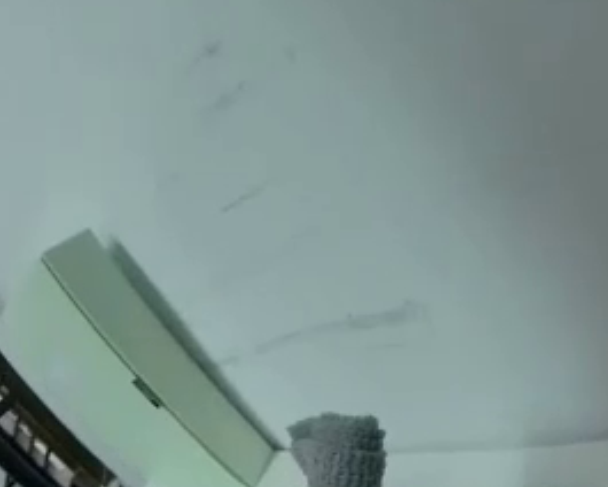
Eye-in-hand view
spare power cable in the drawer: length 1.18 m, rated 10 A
What distance separates pixel (56, 242) from the camera? Measure in millimeters. Return JSON. -> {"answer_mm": 397}
Who's closer to the camera, pixel (409, 235) or the green box at (152, 359)? Return JSON. -> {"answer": "pixel (409, 235)"}
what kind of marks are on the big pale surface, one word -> Smudges
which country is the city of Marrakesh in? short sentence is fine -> Marrakesh is in Morocco.
how far the green box at (152, 359) from pixel (56, 242)
Measure in millimeters. Return JSON. -> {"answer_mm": 214}
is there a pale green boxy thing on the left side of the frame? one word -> Yes
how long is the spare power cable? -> The spare power cable is 1.18 m long.
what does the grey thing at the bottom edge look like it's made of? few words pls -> Some kind of bumpy fabric
